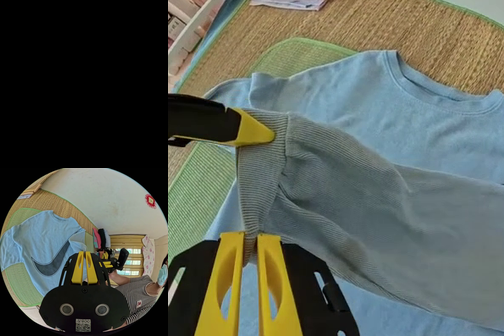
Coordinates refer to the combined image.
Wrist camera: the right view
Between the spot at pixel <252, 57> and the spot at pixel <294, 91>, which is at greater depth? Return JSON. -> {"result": "spot at pixel <252, 57>"}
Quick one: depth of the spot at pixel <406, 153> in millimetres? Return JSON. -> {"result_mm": 426}
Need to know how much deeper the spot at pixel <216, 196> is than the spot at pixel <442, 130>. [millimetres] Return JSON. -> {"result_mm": 78}
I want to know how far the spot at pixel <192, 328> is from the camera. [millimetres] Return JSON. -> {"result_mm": 49}
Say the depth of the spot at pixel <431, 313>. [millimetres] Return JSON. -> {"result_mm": 319}
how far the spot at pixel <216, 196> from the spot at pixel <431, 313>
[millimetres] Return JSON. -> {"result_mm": 498}
